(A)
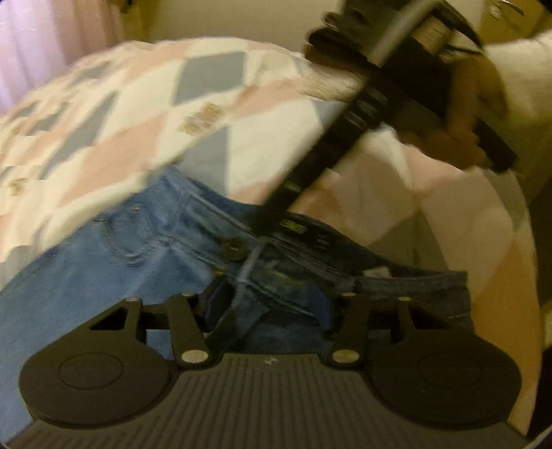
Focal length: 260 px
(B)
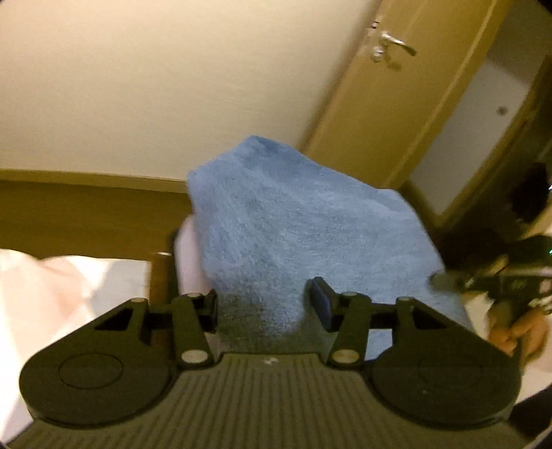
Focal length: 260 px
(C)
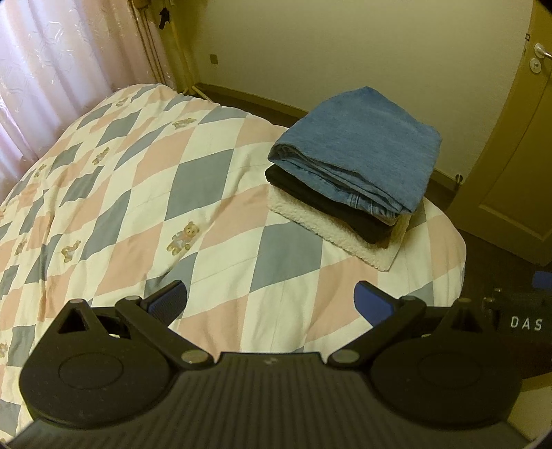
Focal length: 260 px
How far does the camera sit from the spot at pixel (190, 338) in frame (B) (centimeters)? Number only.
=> 6.9
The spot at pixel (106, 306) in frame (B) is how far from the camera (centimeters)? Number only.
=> 25.2
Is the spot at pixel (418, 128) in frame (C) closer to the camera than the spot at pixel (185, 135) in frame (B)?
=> Yep
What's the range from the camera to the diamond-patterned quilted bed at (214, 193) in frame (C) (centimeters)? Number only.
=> 57.6
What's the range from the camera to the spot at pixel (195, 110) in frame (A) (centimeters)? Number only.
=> 36.6
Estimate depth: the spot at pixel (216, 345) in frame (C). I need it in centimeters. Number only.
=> 40.1
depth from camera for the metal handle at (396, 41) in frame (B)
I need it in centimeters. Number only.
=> 61.2
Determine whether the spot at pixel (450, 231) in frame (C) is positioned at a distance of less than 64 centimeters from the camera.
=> Yep
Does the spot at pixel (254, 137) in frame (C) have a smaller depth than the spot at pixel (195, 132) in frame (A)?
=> Nope
